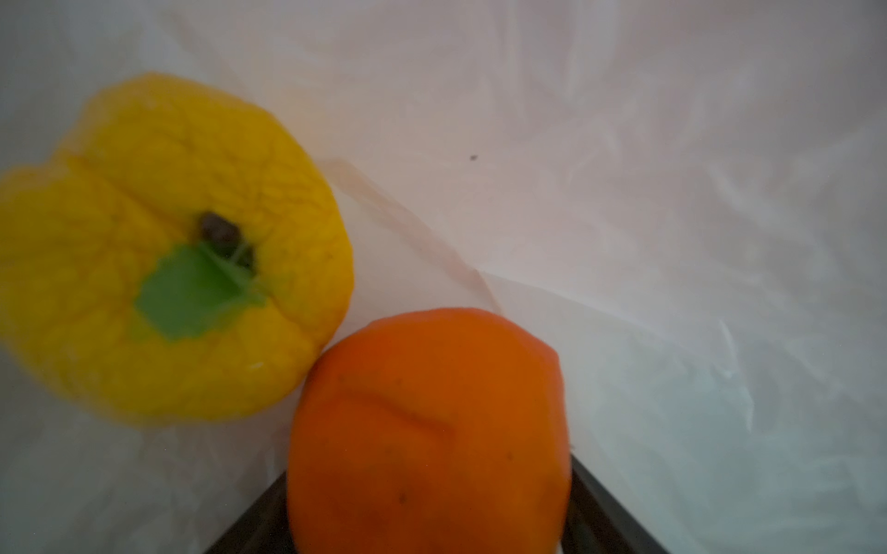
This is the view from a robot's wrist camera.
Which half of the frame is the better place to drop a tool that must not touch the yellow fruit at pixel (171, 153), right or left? Right
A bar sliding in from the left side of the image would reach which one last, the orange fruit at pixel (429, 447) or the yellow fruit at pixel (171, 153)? The orange fruit
